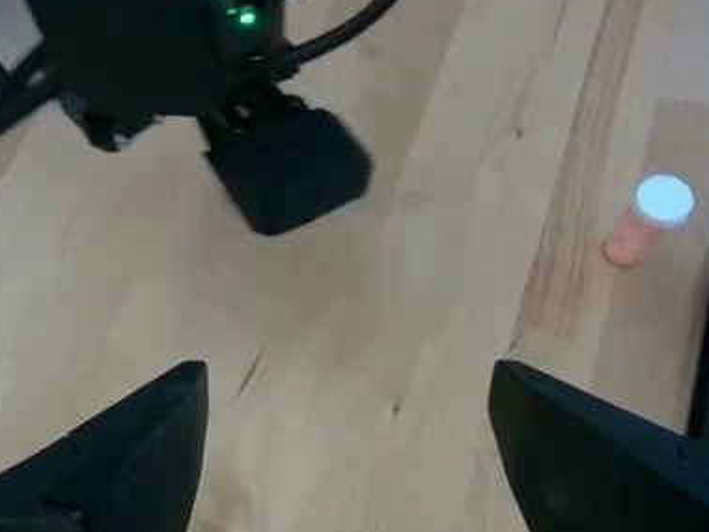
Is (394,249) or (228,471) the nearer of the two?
(228,471)

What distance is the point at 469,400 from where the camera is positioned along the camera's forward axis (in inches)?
13.62

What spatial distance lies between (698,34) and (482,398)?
297mm

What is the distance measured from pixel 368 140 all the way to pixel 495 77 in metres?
0.100

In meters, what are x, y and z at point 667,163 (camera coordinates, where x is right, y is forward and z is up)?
(0.194, 0.401, 0.064)

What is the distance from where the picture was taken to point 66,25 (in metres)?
0.184

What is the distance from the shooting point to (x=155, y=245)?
1.303 ft

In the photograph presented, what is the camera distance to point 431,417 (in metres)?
0.343

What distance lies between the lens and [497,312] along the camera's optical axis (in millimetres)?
366

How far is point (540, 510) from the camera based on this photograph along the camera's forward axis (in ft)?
0.290

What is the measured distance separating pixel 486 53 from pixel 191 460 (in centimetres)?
41.3

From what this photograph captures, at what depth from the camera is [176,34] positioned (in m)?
0.186

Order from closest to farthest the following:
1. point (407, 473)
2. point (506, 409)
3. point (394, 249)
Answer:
point (506, 409) → point (407, 473) → point (394, 249)

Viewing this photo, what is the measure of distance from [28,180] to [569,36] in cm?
40.2

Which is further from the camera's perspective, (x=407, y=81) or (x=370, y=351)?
(x=407, y=81)

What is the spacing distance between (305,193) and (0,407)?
0.830ft

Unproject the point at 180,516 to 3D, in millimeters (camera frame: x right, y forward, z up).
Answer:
(-26, 87, -37)

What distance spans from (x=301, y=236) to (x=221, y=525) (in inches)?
7.16

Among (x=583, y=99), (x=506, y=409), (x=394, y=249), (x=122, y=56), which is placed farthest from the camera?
(x=583, y=99)

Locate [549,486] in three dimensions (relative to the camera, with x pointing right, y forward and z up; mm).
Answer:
(27, 86, -31)

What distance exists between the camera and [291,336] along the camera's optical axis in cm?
36.6

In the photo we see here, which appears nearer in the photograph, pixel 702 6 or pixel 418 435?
pixel 418 435

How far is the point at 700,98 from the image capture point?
41.9cm
